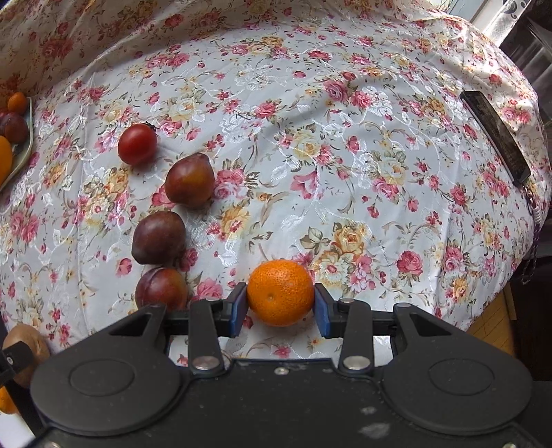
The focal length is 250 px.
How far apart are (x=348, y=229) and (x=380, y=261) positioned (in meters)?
0.036

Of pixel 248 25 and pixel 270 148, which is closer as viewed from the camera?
pixel 270 148

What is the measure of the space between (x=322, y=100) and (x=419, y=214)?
0.139 meters

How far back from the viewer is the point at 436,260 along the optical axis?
0.637ft

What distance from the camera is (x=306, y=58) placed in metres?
0.252

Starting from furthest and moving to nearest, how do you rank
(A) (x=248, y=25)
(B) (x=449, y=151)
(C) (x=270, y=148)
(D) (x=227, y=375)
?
(A) (x=248, y=25)
(B) (x=449, y=151)
(C) (x=270, y=148)
(D) (x=227, y=375)

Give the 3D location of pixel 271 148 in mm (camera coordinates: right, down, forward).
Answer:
(-10, -64, 205)

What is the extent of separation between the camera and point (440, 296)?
0.615 feet

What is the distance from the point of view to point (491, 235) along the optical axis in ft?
0.705

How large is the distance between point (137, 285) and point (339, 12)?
0.446 metres

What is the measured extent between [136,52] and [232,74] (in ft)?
0.462

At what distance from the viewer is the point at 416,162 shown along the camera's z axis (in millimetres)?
224

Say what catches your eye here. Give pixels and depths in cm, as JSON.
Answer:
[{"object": "small mandarin", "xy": [281, 292], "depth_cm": 11.8}]

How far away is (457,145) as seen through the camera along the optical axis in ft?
0.796

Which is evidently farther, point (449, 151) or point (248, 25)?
point (248, 25)

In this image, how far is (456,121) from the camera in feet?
0.841

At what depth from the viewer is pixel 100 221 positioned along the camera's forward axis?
169 millimetres

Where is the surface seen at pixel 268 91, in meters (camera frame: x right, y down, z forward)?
(-0.014, -0.130, 0.225)
